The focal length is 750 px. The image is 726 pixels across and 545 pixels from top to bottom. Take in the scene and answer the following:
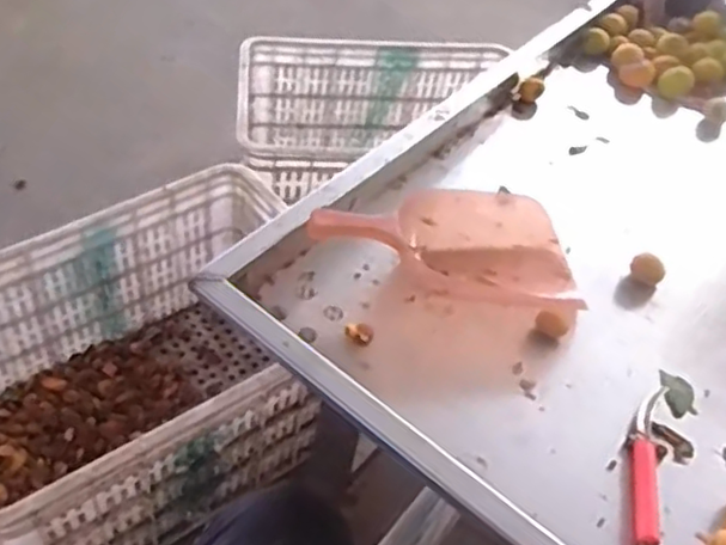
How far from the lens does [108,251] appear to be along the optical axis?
105.1 centimetres

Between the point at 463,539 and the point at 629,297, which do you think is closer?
the point at 629,297

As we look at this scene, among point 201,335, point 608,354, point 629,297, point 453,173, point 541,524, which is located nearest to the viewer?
point 541,524

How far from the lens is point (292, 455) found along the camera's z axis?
1.090 meters

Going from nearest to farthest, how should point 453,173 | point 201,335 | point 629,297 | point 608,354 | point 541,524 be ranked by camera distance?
point 541,524, point 608,354, point 629,297, point 453,173, point 201,335

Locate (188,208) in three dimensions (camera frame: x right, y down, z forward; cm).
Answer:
(-26.9, -10.0, 110.3)

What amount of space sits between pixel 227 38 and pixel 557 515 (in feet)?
5.780

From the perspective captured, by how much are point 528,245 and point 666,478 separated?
0.282m

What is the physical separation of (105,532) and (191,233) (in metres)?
0.461

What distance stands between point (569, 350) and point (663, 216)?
283 millimetres

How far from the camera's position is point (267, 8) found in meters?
2.181

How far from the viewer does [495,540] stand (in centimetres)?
106.0

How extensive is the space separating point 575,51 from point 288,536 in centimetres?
90.7

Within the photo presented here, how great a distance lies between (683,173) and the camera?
1.050 m

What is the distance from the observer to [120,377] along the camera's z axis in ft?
3.695

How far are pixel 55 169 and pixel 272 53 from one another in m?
0.528

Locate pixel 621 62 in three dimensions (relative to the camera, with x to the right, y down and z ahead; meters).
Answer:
(0.390, -0.329, 1.192)

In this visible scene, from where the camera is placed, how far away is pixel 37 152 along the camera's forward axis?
1502mm

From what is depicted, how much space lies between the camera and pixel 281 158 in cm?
119.8

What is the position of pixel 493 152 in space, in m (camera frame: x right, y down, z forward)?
(0.169, -0.165, 1.024)

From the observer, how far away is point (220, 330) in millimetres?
1247

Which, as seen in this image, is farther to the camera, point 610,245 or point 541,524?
point 610,245

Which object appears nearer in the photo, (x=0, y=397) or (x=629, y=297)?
(x=629, y=297)
